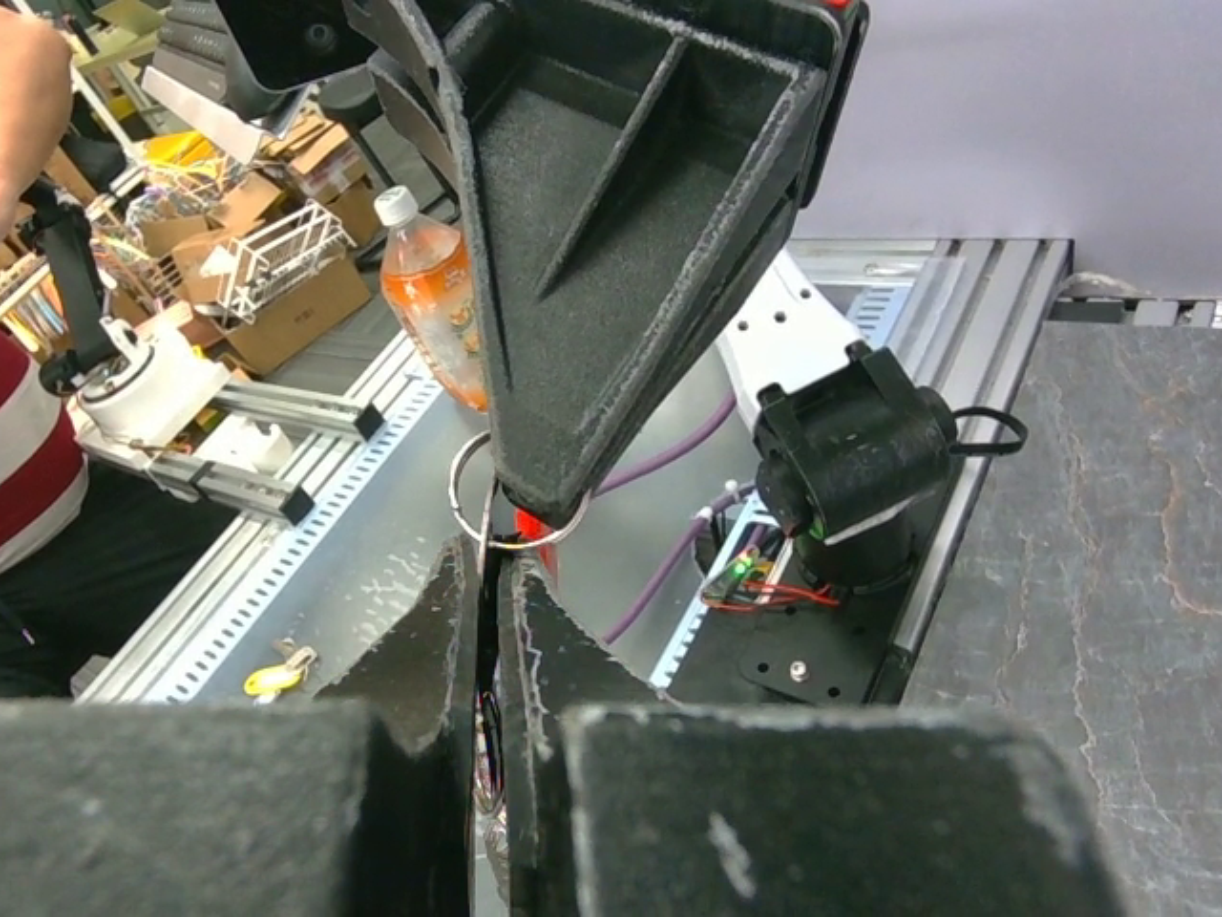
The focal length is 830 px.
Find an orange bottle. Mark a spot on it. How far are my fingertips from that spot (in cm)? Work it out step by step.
Where the fingertips would meet: pixel (493, 554), depth ≈ 15.0 cm
Orange bottle: pixel (424, 262), depth ≈ 64.3 cm
Ahead = object depth - fingertip depth = 64.3 - 15.0 = 49.3 cm
Right of the fingertips ≈ -5.8 cm
Down from the fingertips ≈ -17.1 cm
Straight-line distance = √(ahead² + right² + down²) = √(49.3² + (-5.8)² + (-17.1)²) = 52.5 cm
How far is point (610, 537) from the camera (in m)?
0.59
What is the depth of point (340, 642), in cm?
62.3
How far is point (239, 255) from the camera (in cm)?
258.2
